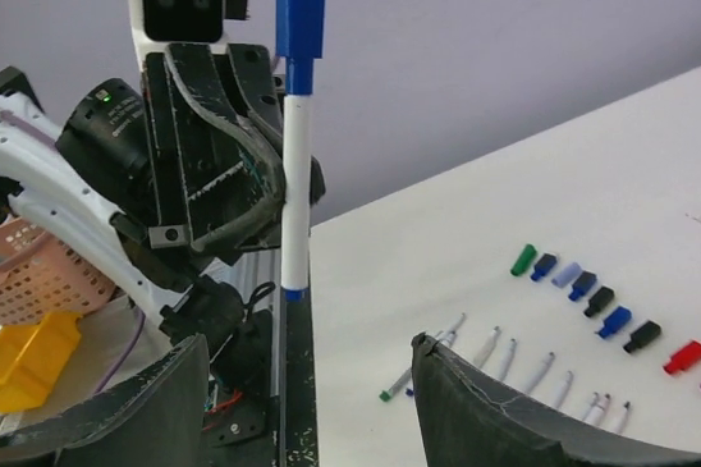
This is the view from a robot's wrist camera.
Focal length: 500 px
How far must the fingertips go to be at the thin white pen barrel at (297, 105) in inches? Leave out the unit.
2.9

